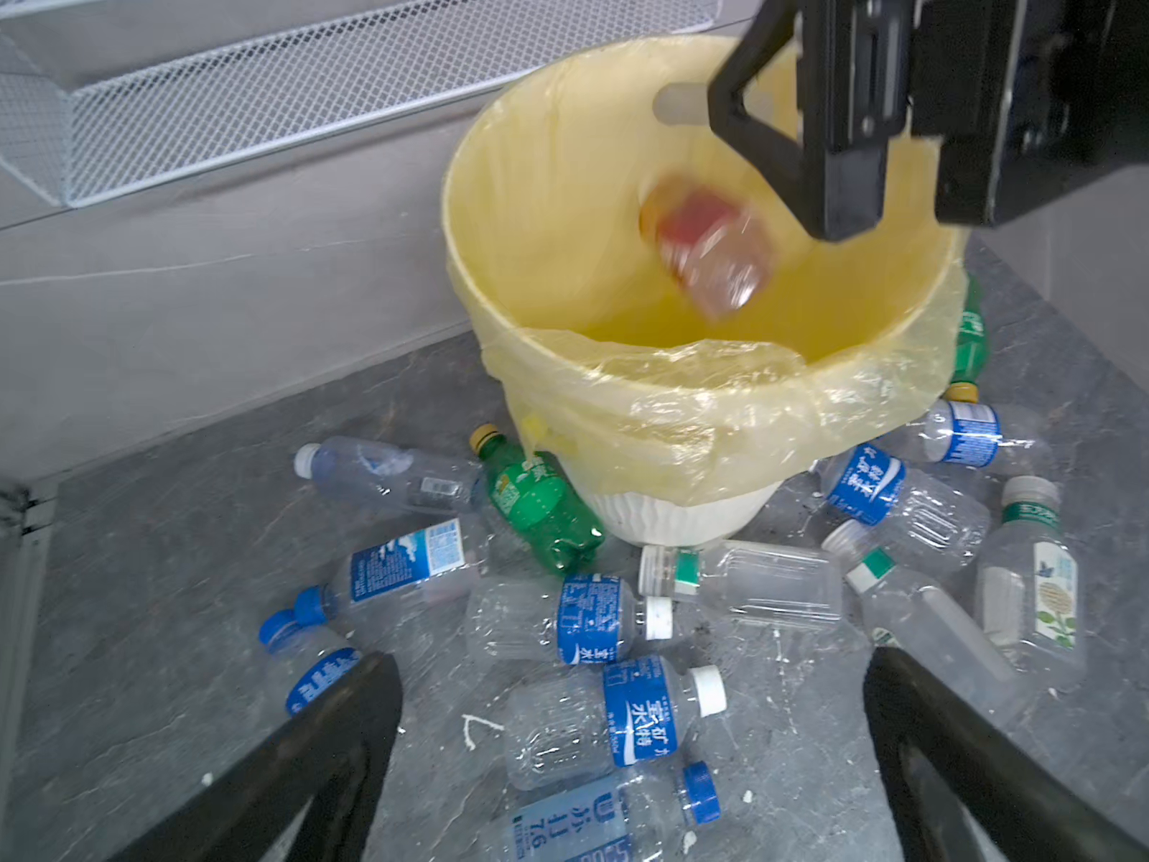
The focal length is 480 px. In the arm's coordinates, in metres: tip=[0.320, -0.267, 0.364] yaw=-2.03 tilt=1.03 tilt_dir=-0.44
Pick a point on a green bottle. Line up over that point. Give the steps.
Green bottle: pixel (532, 495)
Going straight down, the gripper lands at: (645, 723)
Error right in the picture ≈ -0.095 m
Error up in the picture ≈ 0.161 m
Picture right, in the arm's axes = (cos(yaw), sin(yaw)) = (cos(-2.03), sin(-2.03)) = (-0.443, -0.896)
Picture up, in the arm's axes = (-sin(yaw), cos(yaw)) = (0.896, -0.443)
Move = error right × picture right + error up × picture up = -0.095 × (-0.443, -0.896) + 0.161 × (0.896, -0.443) = (0.186, 0.014) m
New position = tip + move = (0.320, -0.267) + (0.186, 0.014) = (0.506, -0.253) m
Length of the move = √(0.186² + 0.014²) = 0.187 m
Lined up before the move (within 0.02 m)? 0.187 ≥ 0.02, so no
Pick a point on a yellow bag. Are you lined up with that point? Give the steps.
Yellow bag: pixel (676, 408)
Going straight down, the gripper lands at: (645, 723)
Error right in the picture ≈ 0.016 m
Error up in the picture ≈ 0.089 m
Picture right, in the arm's axes = (cos(yaw), sin(yaw)) = (cos(-2.03), sin(-2.03)) = (-0.443, -0.896)
Picture up, in the arm's axes = (-sin(yaw), cos(yaw)) = (0.896, -0.443)
Move = error right × picture right + error up × picture up = 0.016 × (-0.443, -0.896) + 0.089 × (0.896, -0.443) = (0.073, -0.054) m
New position = tip + move = (0.320, -0.267) + (0.073, -0.054) = (0.393, -0.321) m
Length of the move = √(0.073² + (-0.054)²) = 0.091 m
Lined up (within 0.02 m)? 0.091 ≥ 0.02, so no
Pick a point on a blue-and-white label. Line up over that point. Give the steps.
Blue-and-white label: pixel (862, 495)
Going straight down, the gripper lands at: (645, 723)
Error right in the picture ≈ 0.194 m
Error up in the picture ≈ 0.157 m
Picture right, in the arm's axes = (cos(yaw), sin(yaw)) = (cos(-2.03), sin(-2.03)) = (-0.443, -0.896)
Picture up, in the arm's axes = (-sin(yaw), cos(yaw)) = (0.896, -0.443)
Move = error right × picture right + error up × picture up = 0.194 × (-0.443, -0.896) + 0.157 × (0.896, -0.443) = (0.055, -0.243) m
New position = tip + move = (0.320, -0.267) + (0.055, -0.243) = (0.375, -0.510) m
Length of the move = √(0.055² + (-0.243)²) = 0.249 m
Lined up before the move (within 0.02 m)? 0.249 ≥ 0.02, so no
